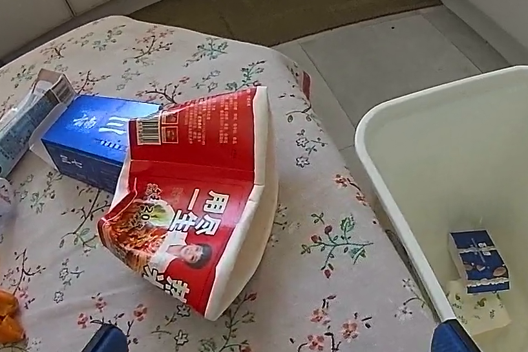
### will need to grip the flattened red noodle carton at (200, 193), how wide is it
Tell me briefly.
It's about 10.1 cm across.

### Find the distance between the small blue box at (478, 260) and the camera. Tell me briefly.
Approximately 44.5 cm.

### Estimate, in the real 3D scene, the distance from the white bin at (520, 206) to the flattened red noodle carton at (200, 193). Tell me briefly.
approx 36.4 cm

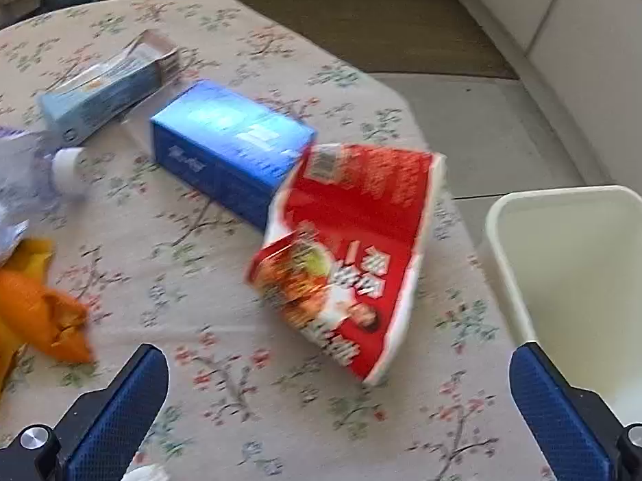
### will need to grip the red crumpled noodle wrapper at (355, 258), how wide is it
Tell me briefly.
It's about 9.0 cm across.

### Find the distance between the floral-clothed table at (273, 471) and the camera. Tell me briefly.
Approximately 19.9 cm.

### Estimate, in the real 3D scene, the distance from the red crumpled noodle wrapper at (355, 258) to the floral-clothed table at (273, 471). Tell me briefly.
approx 12.8 cm

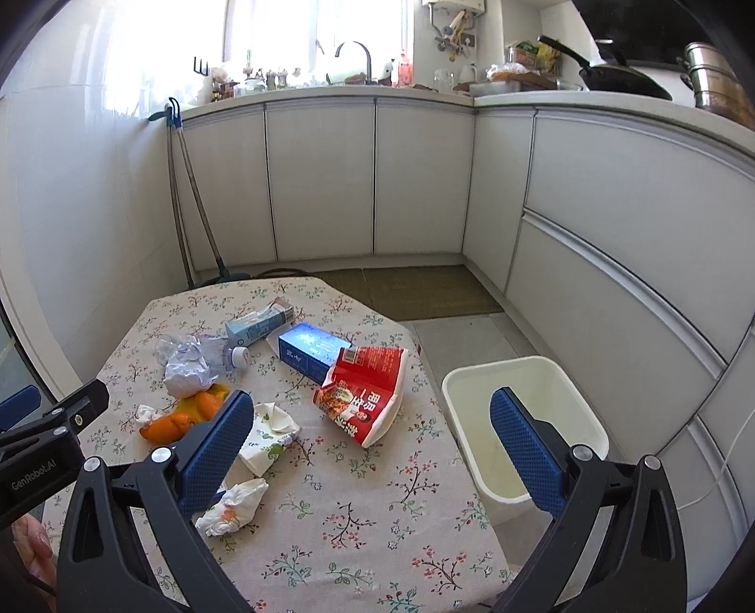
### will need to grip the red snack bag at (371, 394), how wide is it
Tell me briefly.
It's about 10.1 cm across.

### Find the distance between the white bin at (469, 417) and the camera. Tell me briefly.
Approximately 46.6 cm.

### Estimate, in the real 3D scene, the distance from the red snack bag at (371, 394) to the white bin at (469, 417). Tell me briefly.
approx 22.1 cm

